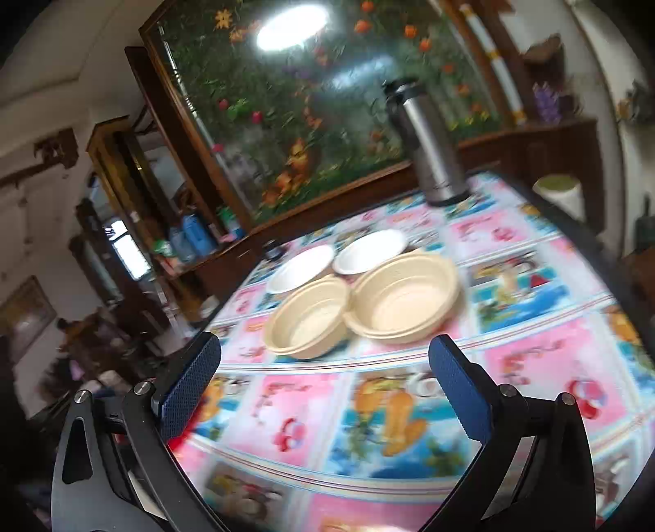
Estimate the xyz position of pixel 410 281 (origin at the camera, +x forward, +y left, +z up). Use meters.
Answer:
(0.352, -0.126, -0.021)

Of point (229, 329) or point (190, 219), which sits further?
point (190, 219)

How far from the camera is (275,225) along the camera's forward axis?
1.63 m

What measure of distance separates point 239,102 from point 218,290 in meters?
1.42

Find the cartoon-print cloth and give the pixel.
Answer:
[532, 364]

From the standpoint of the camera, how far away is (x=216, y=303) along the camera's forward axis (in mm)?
2069

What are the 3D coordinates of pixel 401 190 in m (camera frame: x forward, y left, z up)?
(1.307, -0.430, 0.428)

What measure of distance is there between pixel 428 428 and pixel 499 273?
222 mm

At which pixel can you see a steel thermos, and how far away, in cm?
[430,152], 47.2 cm

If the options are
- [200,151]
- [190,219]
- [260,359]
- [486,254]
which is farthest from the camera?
[190,219]

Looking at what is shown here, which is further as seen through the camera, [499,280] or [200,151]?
[200,151]

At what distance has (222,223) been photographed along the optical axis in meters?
1.75

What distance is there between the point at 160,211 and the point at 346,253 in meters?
2.35

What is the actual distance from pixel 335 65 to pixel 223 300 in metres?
1.31

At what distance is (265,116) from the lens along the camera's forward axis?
130.8 cm

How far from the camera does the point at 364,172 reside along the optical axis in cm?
136.6

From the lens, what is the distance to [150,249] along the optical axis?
2.01 m

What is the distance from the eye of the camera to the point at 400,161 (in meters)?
1.26

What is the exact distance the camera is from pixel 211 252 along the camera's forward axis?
5.961ft
